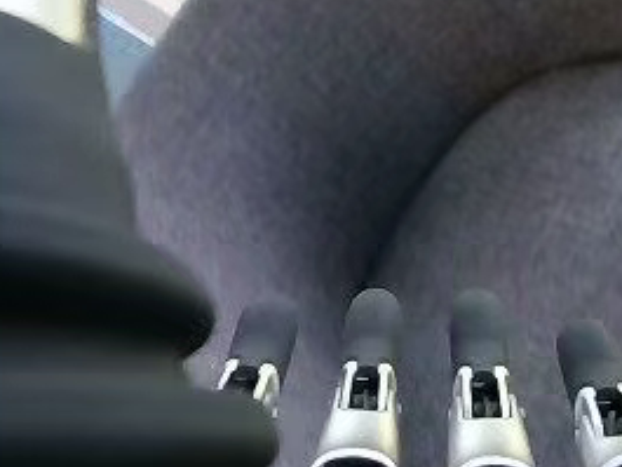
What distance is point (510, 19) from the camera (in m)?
0.716

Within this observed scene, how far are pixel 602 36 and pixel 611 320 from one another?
30.8cm

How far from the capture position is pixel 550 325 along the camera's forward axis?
532 mm

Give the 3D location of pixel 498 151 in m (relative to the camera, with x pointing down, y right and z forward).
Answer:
(-0.090, 0.206, 0.748)

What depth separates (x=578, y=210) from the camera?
0.570 meters

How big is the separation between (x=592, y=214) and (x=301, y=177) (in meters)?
0.412

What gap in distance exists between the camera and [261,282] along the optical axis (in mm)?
805

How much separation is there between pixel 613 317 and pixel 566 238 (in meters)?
0.100

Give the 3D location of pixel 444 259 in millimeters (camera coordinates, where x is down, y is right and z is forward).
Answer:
(28, 141, 726)

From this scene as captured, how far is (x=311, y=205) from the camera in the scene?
878 millimetres

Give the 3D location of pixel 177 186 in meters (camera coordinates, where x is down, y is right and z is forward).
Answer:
(-0.055, -0.158, 0.851)

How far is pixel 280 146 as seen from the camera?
876 millimetres

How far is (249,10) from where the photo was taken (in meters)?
0.864

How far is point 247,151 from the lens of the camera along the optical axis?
87.3cm

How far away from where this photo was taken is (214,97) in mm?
878
